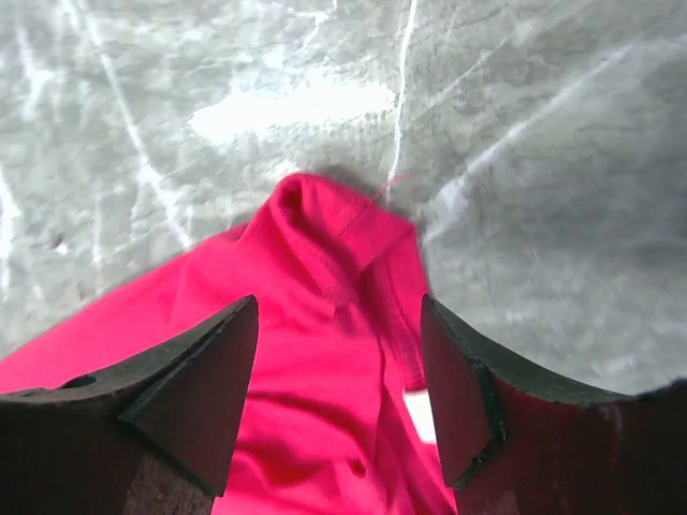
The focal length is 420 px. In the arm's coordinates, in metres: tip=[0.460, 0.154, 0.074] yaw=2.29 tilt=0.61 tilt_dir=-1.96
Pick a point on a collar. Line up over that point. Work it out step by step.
Collar: pixel (323, 230)
Going straight down, the gripper lands at: (372, 264)
Gap right in the image ≈ -0.022 m
Gap up in the image ≈ 0.015 m
Image right, in the arm's axes = (cos(yaw), sin(yaw)) = (cos(2.29), sin(2.29)) = (-0.659, 0.752)
Image up, in the arm's axes = (-sin(yaw), cos(yaw)) = (-0.752, -0.659)
Move = gap right × image right + gap up × image up = -0.022 × (-0.659, 0.752) + 0.015 × (-0.752, -0.659) = (0.003, -0.026) m
Target = tip + move = (0.460, 0.154) + (0.003, -0.026) = (0.463, 0.128) m
Distance to move = √(0.003² + (-0.026)²) = 0.026 m
Lined up to begin with (within 0.02 m)? 0.026 ≥ 0.02, so no
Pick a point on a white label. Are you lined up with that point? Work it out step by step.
White label: pixel (419, 412)
Going straight down, the gripper lands at: (372, 264)
Gap right in the image ≈ 0.027 m
Gap up in the image ≈ -0.070 m
Image right, in the arm's axes = (cos(yaw), sin(yaw)) = (cos(2.29), sin(2.29)) = (-0.659, 0.752)
Image up, in the arm's axes = (-sin(yaw), cos(yaw)) = (-0.752, -0.659)
Move = gap right × image right + gap up × image up = 0.027 × (-0.659, 0.752) + (-0.070) × (-0.752, -0.659) = (0.035, 0.066) m
Target = tip + move = (0.460, 0.154) + (0.035, 0.066) = (0.495, 0.220) m
Distance to move = √(0.035² + 0.066²) = 0.075 m
Lined up (within 0.02 m)? 0.075 ≥ 0.02, so no
